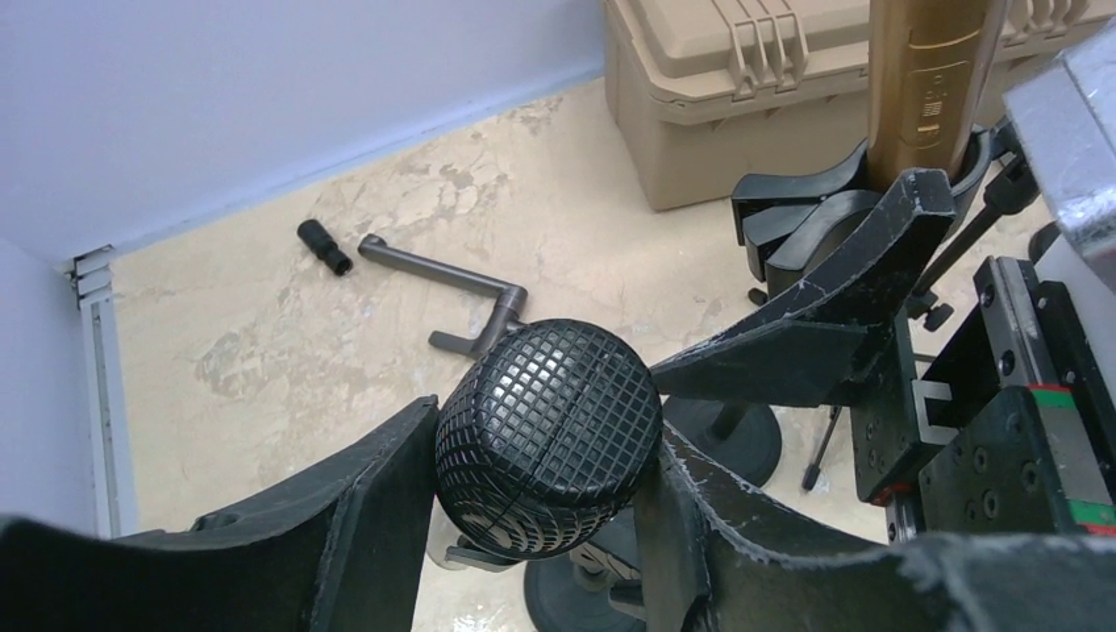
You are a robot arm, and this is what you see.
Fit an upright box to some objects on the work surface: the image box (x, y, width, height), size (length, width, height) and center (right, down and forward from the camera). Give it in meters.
- small black cylinder: [297, 220, 56, 56], [0.072, 0.026, 0.025], [-0.251, -0.070, 0.617] m

